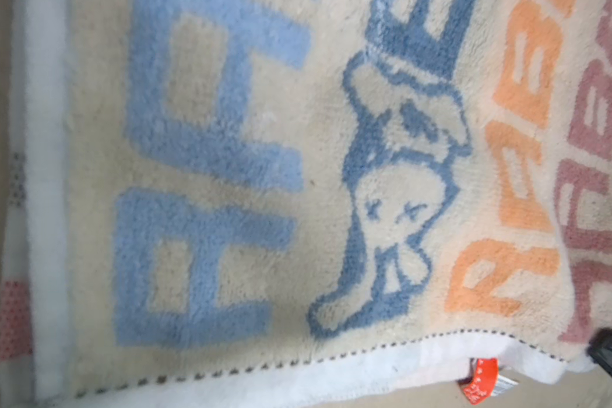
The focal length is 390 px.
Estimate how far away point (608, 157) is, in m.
0.199
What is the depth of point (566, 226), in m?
0.185
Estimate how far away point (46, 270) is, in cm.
7.9
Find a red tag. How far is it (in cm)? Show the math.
Position in the image: (484, 380)
Edge pixels: (466, 398), (497, 359)
Span in pixels = sqrt((497 - 466)^2 + (398 - 359)^2) = 50 px
Physical span: about 2.3 cm
Distance from the camera = focal length * physical span / span in pixels = 390 * 2.3 / 50 = 17.9 cm
